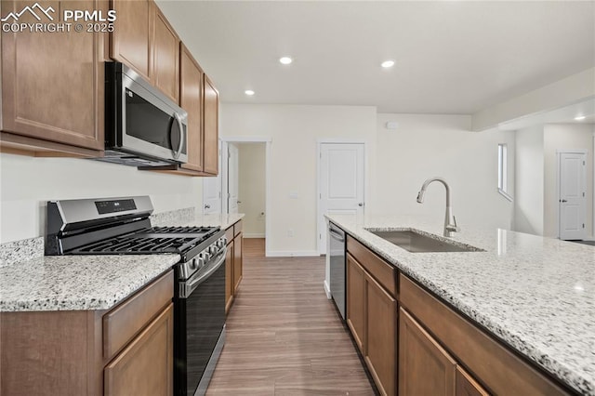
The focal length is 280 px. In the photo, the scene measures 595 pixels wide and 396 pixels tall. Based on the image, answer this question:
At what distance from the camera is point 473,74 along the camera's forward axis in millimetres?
3754

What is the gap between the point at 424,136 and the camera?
5.81 meters

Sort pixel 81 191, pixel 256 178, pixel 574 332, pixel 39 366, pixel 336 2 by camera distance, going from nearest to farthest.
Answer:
pixel 574 332, pixel 39 366, pixel 81 191, pixel 336 2, pixel 256 178

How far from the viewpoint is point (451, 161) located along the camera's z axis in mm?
5859

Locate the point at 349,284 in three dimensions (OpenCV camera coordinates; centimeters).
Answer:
(40, 67, 221)

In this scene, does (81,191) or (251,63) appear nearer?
(81,191)

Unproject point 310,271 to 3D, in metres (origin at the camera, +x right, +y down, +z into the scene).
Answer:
(0.18, 1.06, 4.10)

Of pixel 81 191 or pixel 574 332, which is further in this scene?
pixel 81 191

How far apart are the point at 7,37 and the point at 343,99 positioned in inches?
171

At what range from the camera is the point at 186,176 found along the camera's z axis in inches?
121

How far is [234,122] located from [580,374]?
199 inches

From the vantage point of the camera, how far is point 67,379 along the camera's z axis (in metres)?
0.79

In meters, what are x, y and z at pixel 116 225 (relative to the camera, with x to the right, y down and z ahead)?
(-1.12, 0.17, 1.77)

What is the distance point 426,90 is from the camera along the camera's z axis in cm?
436

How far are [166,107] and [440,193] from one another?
18.2 feet

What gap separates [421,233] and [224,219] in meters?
1.77

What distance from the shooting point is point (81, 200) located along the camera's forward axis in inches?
59.3

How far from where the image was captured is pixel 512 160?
6352mm

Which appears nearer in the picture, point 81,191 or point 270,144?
point 81,191

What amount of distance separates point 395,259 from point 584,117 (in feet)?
24.0

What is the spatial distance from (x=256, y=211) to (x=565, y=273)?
6521 millimetres

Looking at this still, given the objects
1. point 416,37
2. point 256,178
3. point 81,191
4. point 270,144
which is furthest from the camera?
point 256,178

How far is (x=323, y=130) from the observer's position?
5109 millimetres
